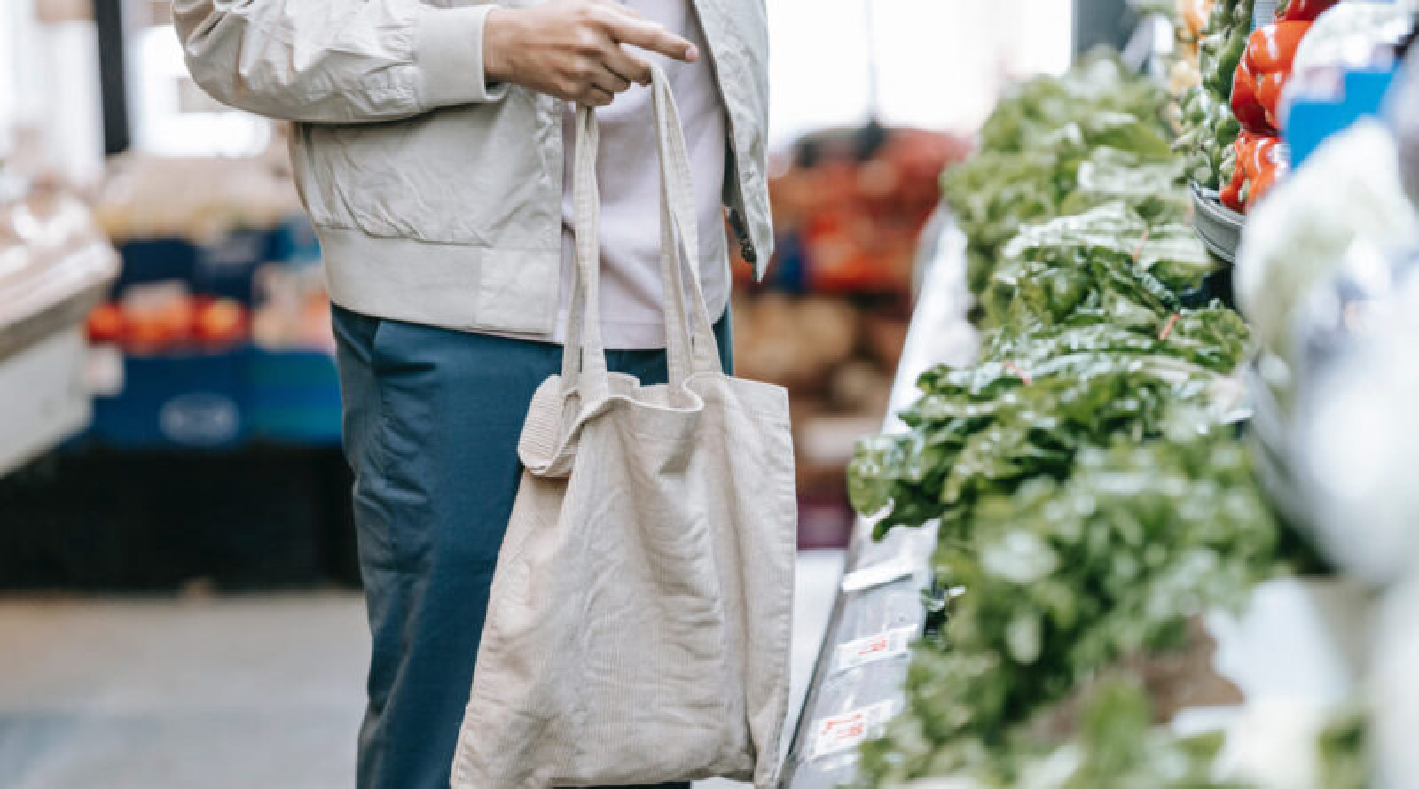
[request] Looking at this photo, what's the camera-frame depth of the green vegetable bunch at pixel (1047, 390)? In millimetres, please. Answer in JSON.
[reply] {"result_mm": 1946}
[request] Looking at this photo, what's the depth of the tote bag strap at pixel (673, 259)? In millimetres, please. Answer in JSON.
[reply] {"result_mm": 2347}
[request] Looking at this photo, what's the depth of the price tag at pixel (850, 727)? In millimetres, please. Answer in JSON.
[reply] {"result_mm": 2311}
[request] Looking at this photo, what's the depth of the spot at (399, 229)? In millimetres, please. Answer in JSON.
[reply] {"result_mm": 2436}
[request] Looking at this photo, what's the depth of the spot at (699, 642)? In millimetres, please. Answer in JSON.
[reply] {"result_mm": 2346}
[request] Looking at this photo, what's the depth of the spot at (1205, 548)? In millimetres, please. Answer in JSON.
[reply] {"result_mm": 1608}
